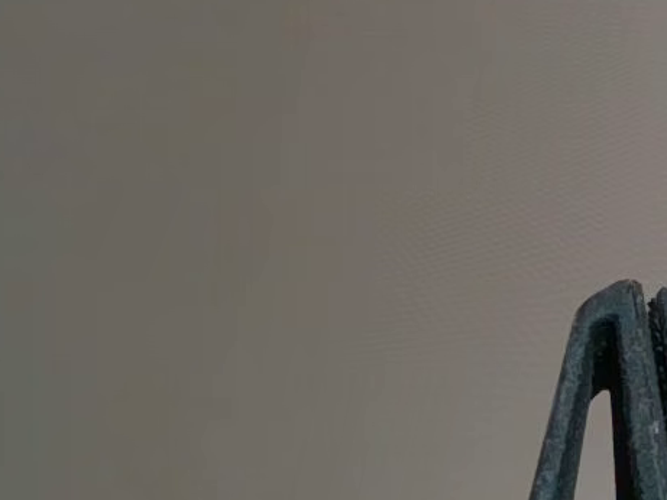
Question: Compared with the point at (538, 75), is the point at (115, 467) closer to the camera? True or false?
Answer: false

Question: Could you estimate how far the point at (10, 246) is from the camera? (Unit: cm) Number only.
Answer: 52.2

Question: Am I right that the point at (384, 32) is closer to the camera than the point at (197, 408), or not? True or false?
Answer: true

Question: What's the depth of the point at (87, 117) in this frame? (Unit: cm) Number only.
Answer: 47.9

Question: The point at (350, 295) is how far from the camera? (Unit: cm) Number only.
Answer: 52.1

